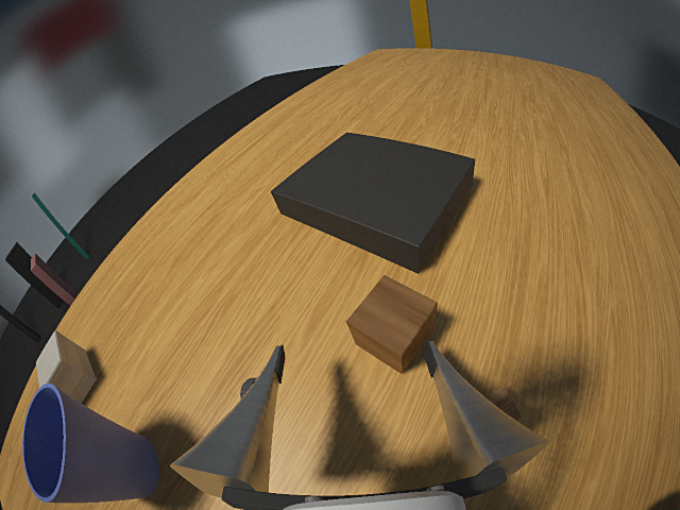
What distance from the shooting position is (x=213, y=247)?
273 millimetres

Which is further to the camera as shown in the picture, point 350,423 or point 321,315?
point 321,315

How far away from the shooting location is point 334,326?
188mm

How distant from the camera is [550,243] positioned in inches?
7.43

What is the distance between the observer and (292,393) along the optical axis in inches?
6.37

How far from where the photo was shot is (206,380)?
177 mm

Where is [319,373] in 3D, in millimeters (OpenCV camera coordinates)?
(-13, 77, 168)

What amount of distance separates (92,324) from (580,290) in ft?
1.652

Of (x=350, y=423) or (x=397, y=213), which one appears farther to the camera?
(x=397, y=213)

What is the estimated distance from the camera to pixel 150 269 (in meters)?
0.277

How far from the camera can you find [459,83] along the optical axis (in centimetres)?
46.8

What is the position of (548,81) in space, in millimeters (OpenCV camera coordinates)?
(526, -438, 458)

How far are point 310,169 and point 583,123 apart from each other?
474 millimetres

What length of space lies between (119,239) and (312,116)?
2.405m

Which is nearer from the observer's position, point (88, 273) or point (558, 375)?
point (558, 375)

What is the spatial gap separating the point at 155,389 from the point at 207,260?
0.137 meters

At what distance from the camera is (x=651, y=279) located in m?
0.134
